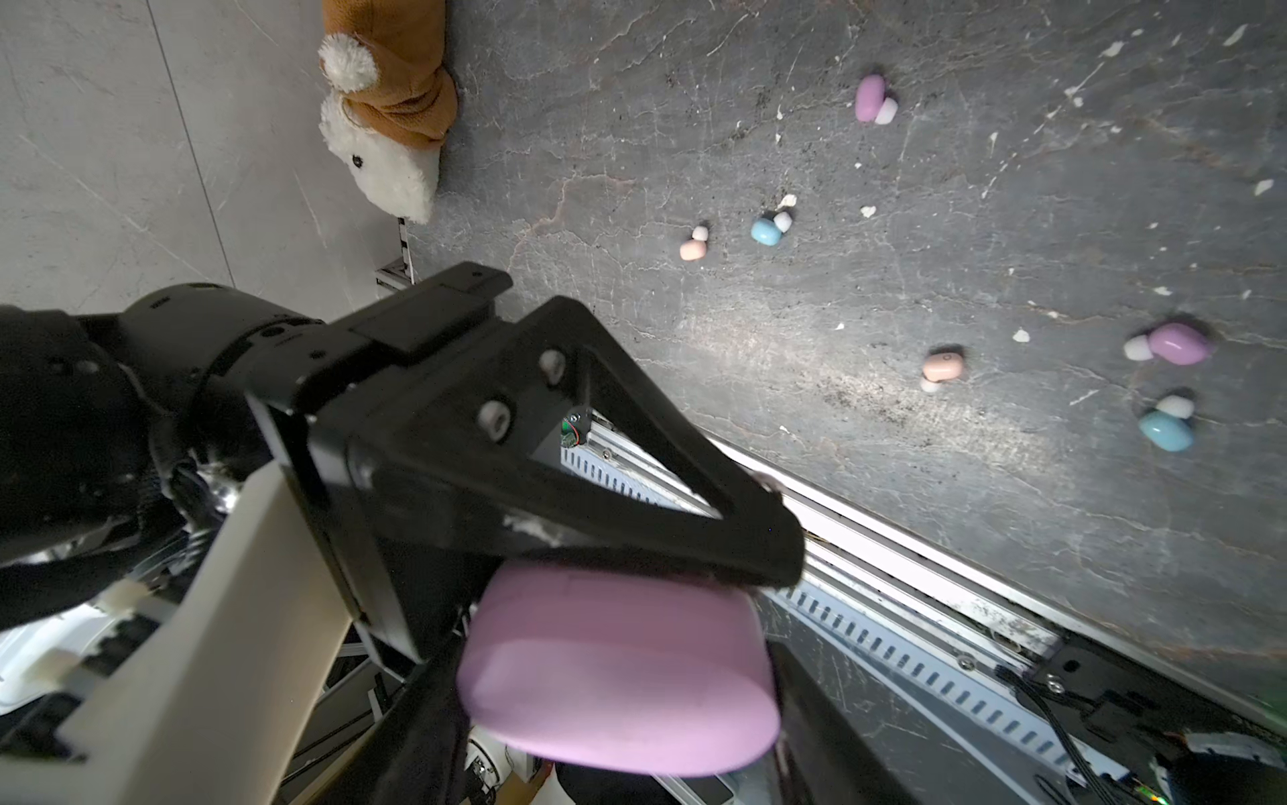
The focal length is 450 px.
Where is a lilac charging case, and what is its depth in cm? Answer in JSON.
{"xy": [614, 672], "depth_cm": 7.4}
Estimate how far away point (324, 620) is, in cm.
10.4
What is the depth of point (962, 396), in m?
0.29
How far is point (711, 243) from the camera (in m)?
0.36
